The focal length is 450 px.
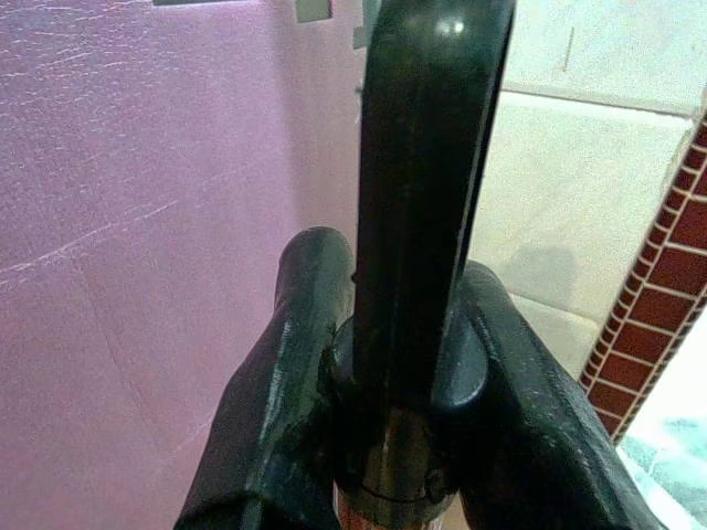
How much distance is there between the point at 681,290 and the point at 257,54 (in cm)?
43.9

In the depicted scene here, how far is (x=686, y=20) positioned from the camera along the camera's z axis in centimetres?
33.8

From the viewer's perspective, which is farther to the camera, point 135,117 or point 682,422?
point 682,422

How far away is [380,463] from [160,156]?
0.714 feet

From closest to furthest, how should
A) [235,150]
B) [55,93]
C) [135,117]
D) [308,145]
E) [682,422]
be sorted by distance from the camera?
[55,93], [135,117], [235,150], [308,145], [682,422]

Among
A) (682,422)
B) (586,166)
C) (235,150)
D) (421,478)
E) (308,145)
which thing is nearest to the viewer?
(421,478)

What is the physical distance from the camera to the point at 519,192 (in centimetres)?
48.3

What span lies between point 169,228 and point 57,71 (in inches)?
3.63

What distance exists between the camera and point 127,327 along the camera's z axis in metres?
0.244

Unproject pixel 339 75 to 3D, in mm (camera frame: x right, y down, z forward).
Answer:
(-14, -153, 364)

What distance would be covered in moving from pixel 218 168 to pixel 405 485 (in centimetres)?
24.2

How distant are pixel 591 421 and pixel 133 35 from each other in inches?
9.24

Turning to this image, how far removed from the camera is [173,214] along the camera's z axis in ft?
0.827

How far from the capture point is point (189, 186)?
25.6 cm

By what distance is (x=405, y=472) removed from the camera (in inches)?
2.61

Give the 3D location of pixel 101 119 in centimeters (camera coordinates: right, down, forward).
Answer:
(-11.6, -6.5, 20.3)

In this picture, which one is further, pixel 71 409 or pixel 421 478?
pixel 71 409

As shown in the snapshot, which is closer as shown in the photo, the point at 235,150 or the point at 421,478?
the point at 421,478

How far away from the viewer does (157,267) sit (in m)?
0.251

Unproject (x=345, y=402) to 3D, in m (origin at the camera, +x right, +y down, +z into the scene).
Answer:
(-0.002, 0.019, 0.063)

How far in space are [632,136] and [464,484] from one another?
426 mm

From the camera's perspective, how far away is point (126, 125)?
214 millimetres

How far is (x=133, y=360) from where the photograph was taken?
9.95 inches
